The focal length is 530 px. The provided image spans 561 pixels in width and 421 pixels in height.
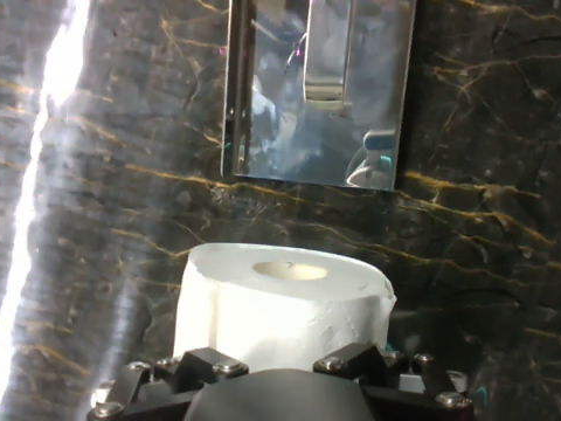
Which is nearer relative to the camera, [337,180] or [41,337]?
[337,180]

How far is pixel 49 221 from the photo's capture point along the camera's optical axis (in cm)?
33.1

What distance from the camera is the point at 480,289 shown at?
31.0 centimetres

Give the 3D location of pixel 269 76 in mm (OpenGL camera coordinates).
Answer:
(-6, 77, -303)

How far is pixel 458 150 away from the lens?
301mm

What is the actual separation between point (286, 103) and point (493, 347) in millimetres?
189

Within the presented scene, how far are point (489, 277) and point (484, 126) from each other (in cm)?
8.8

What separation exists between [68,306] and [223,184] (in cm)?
12.7

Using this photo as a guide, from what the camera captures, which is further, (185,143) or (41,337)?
(41,337)

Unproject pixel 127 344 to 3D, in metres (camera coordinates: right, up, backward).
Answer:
(-0.096, -0.084, -0.336)

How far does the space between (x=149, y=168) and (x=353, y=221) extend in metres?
0.127

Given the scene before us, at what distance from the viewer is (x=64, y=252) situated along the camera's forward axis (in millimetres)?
332

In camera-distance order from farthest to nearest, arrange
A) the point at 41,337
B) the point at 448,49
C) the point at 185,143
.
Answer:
1. the point at 41,337
2. the point at 185,143
3. the point at 448,49

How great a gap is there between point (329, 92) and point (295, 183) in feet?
0.285

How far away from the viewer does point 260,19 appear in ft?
0.983

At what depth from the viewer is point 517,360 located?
1.026ft

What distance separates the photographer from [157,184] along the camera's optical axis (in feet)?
1.053

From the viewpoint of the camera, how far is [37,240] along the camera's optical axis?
333 mm

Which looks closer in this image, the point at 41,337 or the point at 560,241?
the point at 560,241

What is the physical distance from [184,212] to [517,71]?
208 millimetres

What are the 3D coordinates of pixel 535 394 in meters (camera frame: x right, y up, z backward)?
(0.152, -0.110, -0.314)

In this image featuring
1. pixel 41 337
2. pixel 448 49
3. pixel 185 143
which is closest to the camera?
pixel 448 49

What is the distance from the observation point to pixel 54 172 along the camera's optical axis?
32.6 centimetres
